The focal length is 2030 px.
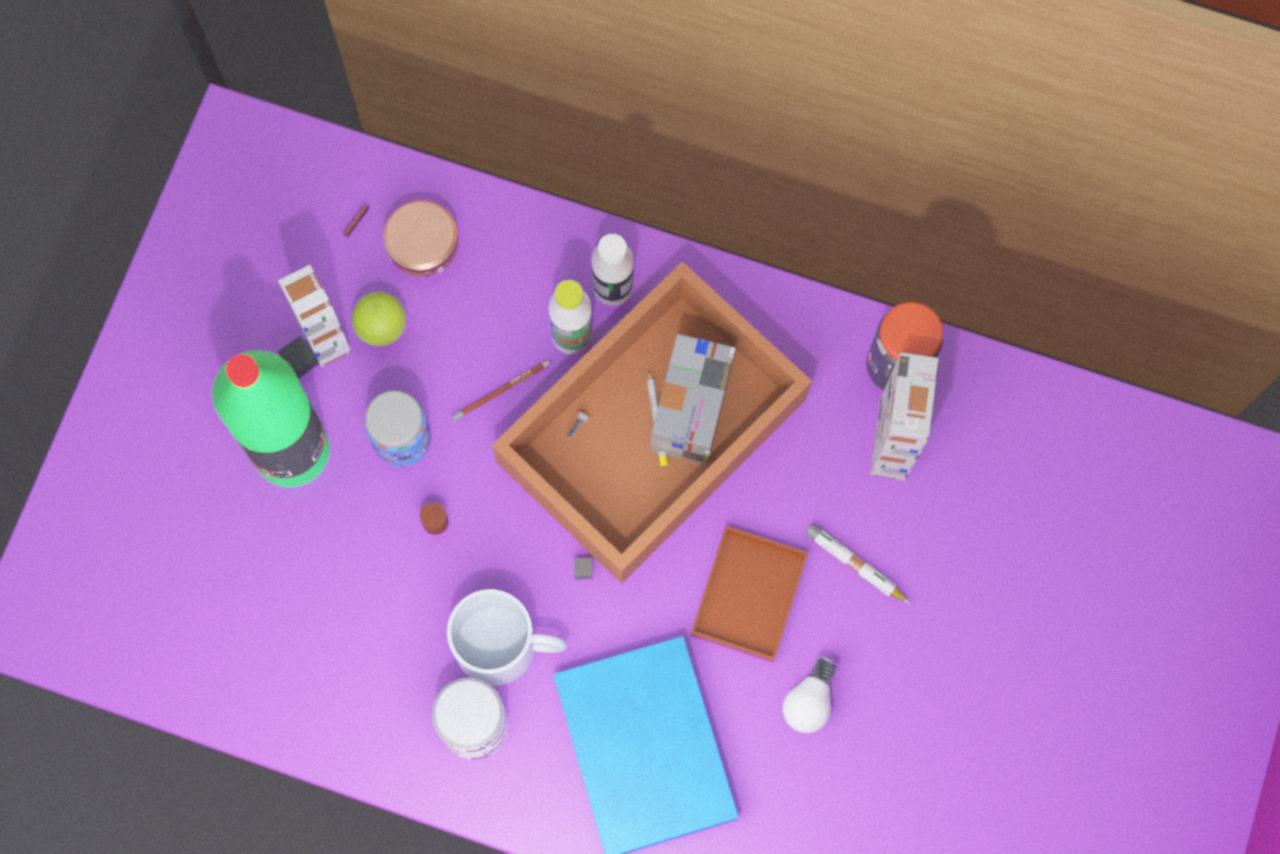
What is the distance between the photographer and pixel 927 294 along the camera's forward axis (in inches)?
120.16

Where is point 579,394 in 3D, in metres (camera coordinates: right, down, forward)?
(-0.069, -0.037, 2.307)

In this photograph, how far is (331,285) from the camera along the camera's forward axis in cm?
234.8

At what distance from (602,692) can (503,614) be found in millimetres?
148

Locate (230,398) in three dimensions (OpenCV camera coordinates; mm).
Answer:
(-410, -29, 2033)

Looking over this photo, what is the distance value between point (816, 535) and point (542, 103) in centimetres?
90.0

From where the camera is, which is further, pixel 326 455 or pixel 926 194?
pixel 926 194

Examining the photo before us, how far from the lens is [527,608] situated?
2250mm

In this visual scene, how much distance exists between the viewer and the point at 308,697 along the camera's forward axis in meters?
2.222

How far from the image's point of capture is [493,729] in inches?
82.85

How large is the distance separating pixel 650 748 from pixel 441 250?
61.5cm

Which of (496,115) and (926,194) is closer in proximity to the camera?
(926,194)

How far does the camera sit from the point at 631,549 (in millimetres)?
2192

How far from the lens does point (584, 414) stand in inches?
90.23

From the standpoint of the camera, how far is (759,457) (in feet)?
7.539

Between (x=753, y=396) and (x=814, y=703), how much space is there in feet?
1.194
